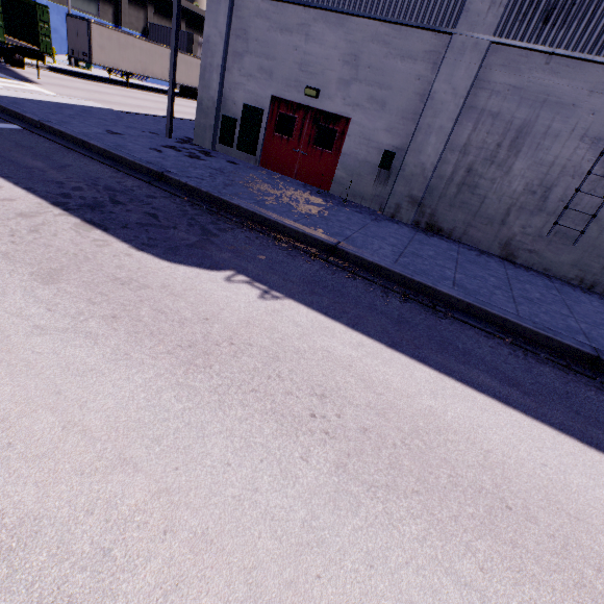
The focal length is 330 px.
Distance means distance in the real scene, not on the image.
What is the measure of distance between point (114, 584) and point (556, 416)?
518 cm

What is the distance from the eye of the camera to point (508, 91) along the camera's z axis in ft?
28.0

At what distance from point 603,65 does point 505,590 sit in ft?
35.0

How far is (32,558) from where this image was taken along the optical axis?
1999 millimetres

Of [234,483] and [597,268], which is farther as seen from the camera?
[597,268]

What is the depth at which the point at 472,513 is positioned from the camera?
3.04 m

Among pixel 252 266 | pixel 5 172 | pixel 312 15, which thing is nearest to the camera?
pixel 252 266

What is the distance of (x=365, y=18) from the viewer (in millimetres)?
9150

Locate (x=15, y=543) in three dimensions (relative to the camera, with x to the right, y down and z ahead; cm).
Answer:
(-174, 146, 203)

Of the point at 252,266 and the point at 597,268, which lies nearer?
the point at 252,266

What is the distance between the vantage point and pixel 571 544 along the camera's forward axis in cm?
306

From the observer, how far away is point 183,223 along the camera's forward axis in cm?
671

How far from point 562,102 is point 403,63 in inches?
163

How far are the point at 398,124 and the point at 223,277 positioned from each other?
7.89m

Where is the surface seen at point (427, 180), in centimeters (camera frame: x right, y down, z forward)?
(374, -364, 993)

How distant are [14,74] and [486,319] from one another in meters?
26.8

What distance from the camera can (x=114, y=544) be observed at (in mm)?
2162

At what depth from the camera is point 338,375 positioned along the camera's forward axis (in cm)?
409

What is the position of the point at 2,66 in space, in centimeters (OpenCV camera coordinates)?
(-1887, -1487, 1993)

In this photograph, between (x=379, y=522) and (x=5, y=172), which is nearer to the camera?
(x=379, y=522)

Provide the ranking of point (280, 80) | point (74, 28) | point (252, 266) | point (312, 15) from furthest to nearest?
point (74, 28) > point (280, 80) > point (312, 15) > point (252, 266)

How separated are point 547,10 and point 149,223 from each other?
1029 cm

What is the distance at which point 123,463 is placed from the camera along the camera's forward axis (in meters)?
2.58
